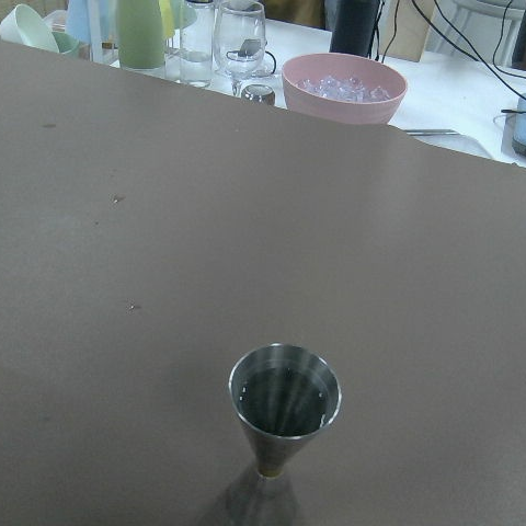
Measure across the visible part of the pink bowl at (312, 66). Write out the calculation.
Physical span: about 19.1 cm
Edges: (282, 74), (401, 100)
Apparent span = sqrt((401 - 282)^2 + (100 - 74)^2) = 122 px
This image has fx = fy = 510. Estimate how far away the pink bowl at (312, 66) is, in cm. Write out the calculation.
Distance = focal length * physical span / apparent span = 510 * 19.1 / 122 = 79.8 cm
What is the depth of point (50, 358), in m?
0.356
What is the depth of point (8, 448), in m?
0.306
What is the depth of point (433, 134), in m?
0.832
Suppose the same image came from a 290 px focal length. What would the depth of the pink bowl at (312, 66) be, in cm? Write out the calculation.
Distance = focal length * physical span / apparent span = 290 * 19.1 / 122 = 45.4 cm
